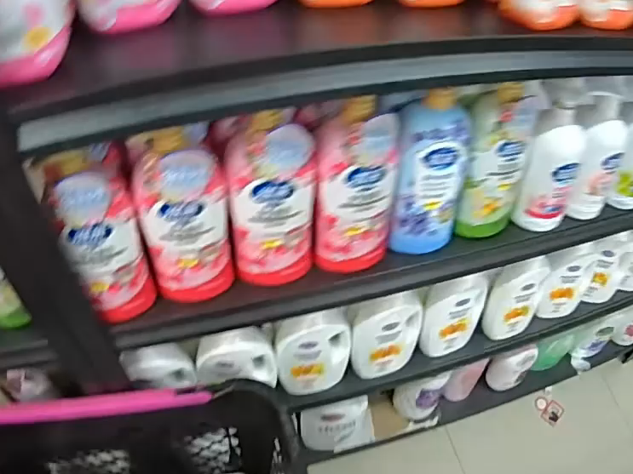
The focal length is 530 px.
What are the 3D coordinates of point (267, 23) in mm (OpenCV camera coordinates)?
(-48, -227, 523)

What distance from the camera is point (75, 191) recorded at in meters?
0.477

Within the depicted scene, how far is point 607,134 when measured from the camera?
68.5cm

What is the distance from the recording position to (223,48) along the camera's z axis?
1.673ft

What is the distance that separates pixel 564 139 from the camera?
0.675 metres

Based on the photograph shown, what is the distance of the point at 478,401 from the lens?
1.332 meters

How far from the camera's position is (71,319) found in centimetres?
59.8

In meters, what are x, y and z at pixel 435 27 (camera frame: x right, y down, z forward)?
(0.144, -0.244, 0.569)

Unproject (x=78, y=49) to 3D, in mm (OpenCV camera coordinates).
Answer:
(-242, -197, 479)

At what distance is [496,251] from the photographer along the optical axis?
2.574ft

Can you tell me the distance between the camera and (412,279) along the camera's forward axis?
0.781m

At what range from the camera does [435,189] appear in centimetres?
65.7
